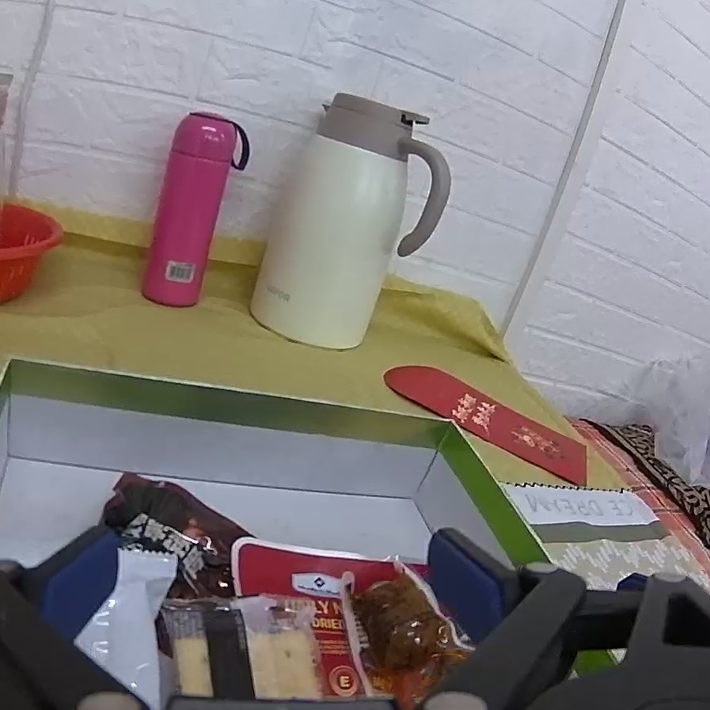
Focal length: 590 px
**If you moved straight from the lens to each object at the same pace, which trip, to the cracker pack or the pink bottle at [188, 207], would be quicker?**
the cracker pack

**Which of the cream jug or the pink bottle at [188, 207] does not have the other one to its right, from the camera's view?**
the cream jug

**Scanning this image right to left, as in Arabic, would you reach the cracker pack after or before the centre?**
after

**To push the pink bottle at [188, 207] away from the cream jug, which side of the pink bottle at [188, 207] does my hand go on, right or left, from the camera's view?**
right

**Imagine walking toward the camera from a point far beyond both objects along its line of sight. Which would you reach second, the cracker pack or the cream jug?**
the cracker pack

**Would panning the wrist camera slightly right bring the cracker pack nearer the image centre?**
no

